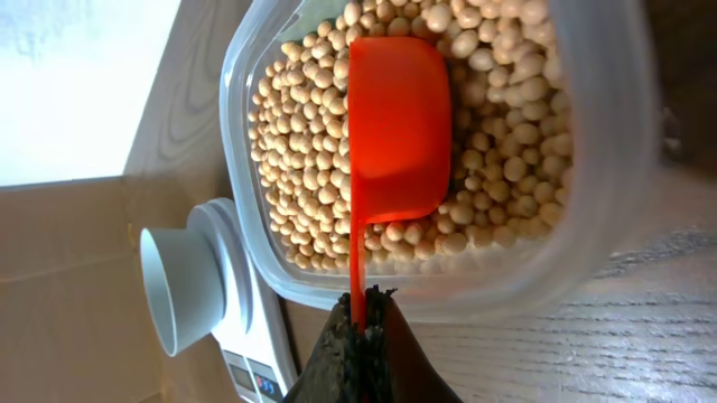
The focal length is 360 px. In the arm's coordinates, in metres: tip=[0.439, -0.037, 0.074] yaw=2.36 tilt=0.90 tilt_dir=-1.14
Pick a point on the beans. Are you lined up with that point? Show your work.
Beans: pixel (504, 146)
Going straight down, the gripper lands at: (403, 312)
Error right in the image: about 0.015 m
Error up in the image: about 0.049 m
Image right, in the arm's axes = (cos(yaw), sin(yaw)) = (cos(2.36), sin(2.36)) = (-0.710, 0.704)
Image up, in the arm's axes = (-sin(yaw), cos(yaw)) = (-0.704, -0.710)
Move = error right * image right + error up * image up = 0.015 * (-0.710, 0.704) + 0.049 * (-0.704, -0.710) = (-0.045, -0.024) m
Target = tip + move = (0.439, -0.037) + (-0.045, -0.024) = (0.394, -0.061) m
Length of the move = sqrt((-0.045)^2 + (-0.024)^2) = 0.051 m
Lined up (within 0.02 m)? 0.051 >= 0.02, so no
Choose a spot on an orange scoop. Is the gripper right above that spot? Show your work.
Orange scoop: pixel (394, 128)
Going straight down, the gripper lands at: (403, 312)
Error right in the image: about -0.005 m
Error up in the image: about 0.053 m
Image right, in the arm's axes = (cos(yaw), sin(yaw)) = (cos(2.36), sin(2.36)) = (-0.710, 0.704)
Image up, in the arm's axes = (-sin(yaw), cos(yaw)) = (-0.704, -0.710)
Move = error right * image right + error up * image up = -0.005 * (-0.710, 0.704) + 0.053 * (-0.704, -0.710) = (-0.034, -0.041) m
Target = tip + move = (0.439, -0.037) + (-0.034, -0.041) = (0.405, -0.078) m
Length of the move = sqrt((-0.034)^2 + (-0.041)^2) = 0.053 m
Lined up (within 0.02 m)? 0.053 >= 0.02, so no
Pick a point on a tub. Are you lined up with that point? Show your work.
Tub: pixel (242, 179)
Going straight down, the gripper lands at: (403, 312)
Error right in the image: about -0.102 m
Error up in the image: about 0.032 m
Image right, in the arm's axes = (cos(yaw), sin(yaw)) = (cos(2.36), sin(2.36)) = (-0.710, 0.704)
Image up, in the arm's axes = (-sin(yaw), cos(yaw)) = (-0.704, -0.710)
Move = error right * image right + error up * image up = -0.102 * (-0.710, 0.704) + 0.032 * (-0.704, -0.710) = (0.050, -0.095) m
Target = tip + move = (0.439, -0.037) + (0.050, -0.095) = (0.489, -0.132) m
Length of the move = sqrt(0.050^2 + (-0.095)^2) = 0.107 m
Lined up (within 0.02 m)? 0.107 >= 0.02, so no
